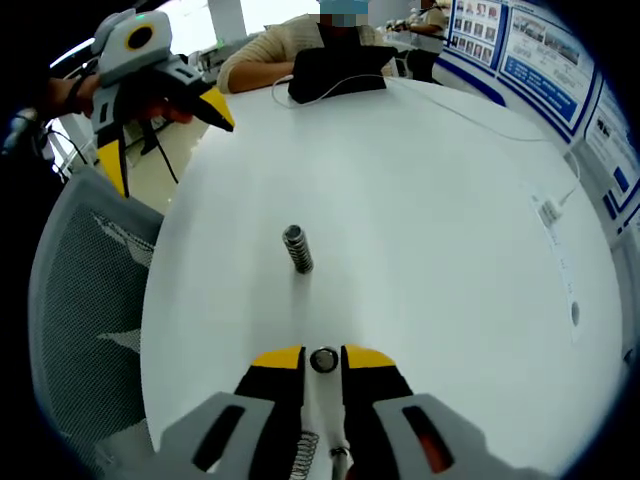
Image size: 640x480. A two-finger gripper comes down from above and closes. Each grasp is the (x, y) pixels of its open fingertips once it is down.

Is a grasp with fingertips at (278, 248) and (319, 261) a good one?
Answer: Yes

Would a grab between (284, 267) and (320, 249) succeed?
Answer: Yes

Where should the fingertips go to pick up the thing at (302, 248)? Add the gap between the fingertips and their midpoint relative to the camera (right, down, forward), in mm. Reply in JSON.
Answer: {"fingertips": [[277, 260], [321, 245]], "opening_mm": 36, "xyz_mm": [-19, 4, 163]}

